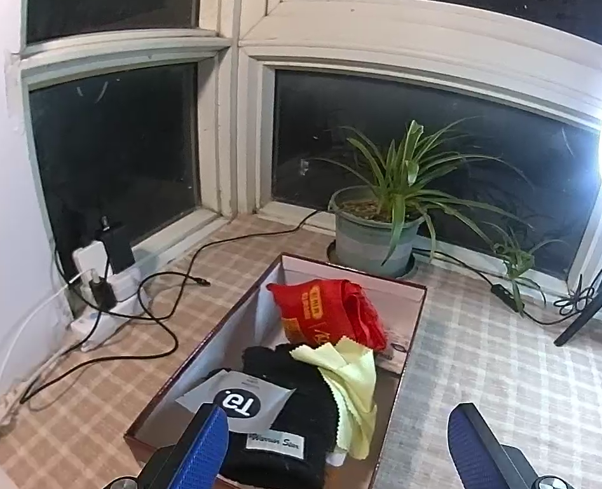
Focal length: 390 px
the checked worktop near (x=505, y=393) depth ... 41cm
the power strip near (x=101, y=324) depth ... 47cm
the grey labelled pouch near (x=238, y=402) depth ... 27cm
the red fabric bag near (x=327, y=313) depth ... 38cm
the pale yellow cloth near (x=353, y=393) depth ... 32cm
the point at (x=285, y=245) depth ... 72cm
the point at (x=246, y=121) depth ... 73cm
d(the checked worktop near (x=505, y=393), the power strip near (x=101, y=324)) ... 53cm
